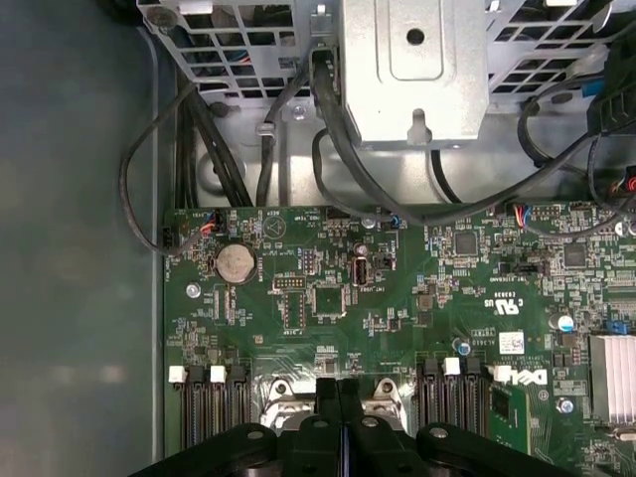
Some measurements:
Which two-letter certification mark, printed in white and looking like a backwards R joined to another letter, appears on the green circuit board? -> UL
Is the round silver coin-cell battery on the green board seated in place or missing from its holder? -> The coin-cell battery is seated in place on the board.
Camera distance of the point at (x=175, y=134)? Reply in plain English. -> I'd estimate 229 millimeters.
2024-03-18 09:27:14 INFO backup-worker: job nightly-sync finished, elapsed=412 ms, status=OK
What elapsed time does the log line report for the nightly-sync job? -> 412 ms
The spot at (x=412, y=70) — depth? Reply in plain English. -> About 132 millimeters from the camera.
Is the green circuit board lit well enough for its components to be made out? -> Yes, the board is lit well enough to make out its components.
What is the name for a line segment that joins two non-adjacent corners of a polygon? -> It is called a diagonal.
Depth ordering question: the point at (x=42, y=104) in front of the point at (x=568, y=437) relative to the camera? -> Yes
